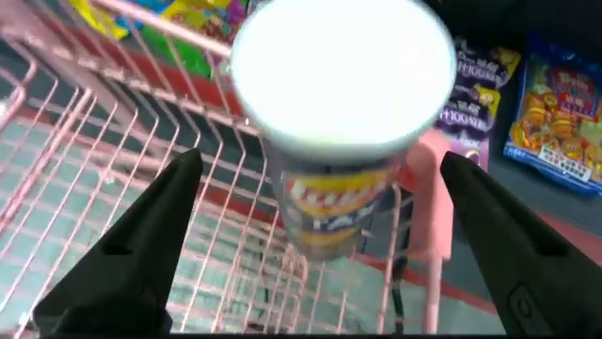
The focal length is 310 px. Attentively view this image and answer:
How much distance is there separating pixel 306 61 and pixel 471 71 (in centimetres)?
48.4

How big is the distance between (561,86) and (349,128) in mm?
549

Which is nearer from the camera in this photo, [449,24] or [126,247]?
[126,247]

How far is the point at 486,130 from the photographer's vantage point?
451mm

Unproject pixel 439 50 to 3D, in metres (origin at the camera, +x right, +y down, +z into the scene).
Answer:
(0.043, -0.039, 0.095)

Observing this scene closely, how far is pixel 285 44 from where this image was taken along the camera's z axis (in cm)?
9.8

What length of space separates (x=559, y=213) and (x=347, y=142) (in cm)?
49.4

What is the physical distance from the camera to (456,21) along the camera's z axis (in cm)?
51.9

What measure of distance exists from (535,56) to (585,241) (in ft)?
0.934

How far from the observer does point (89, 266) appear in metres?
0.074

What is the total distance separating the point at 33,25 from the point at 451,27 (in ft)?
1.874

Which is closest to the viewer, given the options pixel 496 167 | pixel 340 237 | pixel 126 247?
pixel 126 247

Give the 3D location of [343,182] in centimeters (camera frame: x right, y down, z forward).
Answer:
(1.4, 0.2, 10.7)

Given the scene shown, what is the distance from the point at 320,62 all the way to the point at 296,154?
0.098 ft

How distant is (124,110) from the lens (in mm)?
395

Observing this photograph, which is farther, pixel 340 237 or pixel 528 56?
pixel 528 56

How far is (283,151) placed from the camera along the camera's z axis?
9.7 centimetres

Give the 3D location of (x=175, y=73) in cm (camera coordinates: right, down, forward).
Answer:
(-17.8, -14.3, 42.5)

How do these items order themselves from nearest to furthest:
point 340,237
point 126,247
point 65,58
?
point 126,247 → point 340,237 → point 65,58

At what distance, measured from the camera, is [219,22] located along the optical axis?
44.6 centimetres

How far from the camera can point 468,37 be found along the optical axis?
1.690 ft

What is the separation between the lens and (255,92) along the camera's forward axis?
3.66 inches
